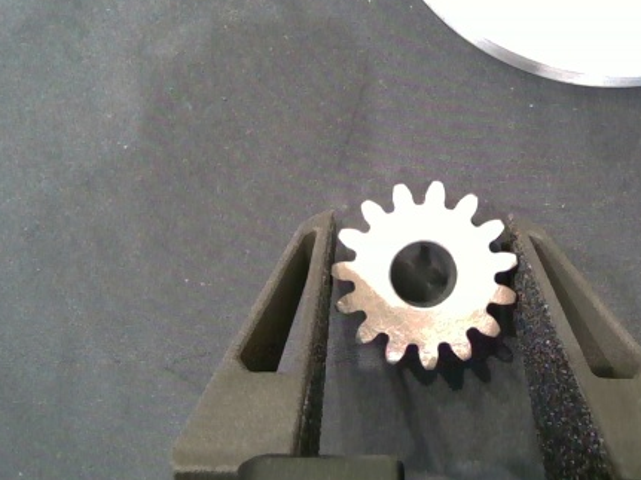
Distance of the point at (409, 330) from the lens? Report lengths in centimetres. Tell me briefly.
The depth of the point at (409, 330) is 11.0 cm.
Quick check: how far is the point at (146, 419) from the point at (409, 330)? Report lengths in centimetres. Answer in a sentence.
The distance from the point at (146, 419) to the point at (409, 330) is 8.1 cm.
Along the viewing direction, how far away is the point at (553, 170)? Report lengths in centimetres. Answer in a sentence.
The z-distance from the camera to the point at (553, 170) is 12.9 cm.
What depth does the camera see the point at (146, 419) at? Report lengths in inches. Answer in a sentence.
The distance between the lens and the point at (146, 419) is 5.5 in.
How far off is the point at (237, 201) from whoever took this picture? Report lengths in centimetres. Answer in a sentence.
Looking through the camera, the point at (237, 201) is about 14.0 cm away.
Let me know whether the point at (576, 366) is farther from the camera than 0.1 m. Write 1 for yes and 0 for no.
0
